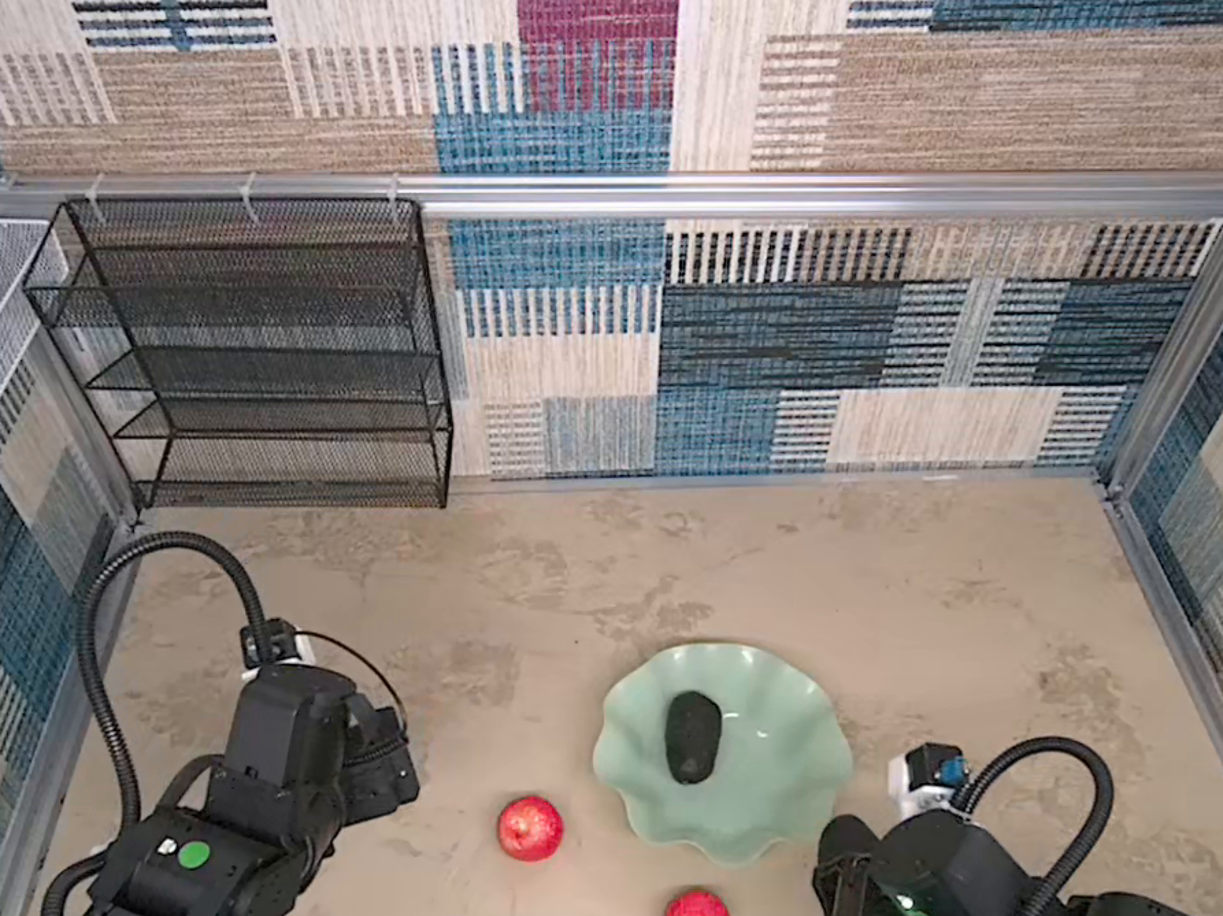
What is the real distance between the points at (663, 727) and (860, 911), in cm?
34.2
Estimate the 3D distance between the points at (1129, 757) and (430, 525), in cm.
76.4
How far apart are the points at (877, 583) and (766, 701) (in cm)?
22.7
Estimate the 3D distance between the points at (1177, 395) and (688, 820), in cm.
73.5
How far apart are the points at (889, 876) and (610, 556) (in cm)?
63.9
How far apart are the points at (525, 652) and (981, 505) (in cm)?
57.0
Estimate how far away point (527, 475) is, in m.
1.26
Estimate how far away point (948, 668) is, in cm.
107.0
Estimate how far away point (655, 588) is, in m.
1.14
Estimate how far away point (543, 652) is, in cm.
109.2
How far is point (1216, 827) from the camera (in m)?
0.95
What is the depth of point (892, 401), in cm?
119.9
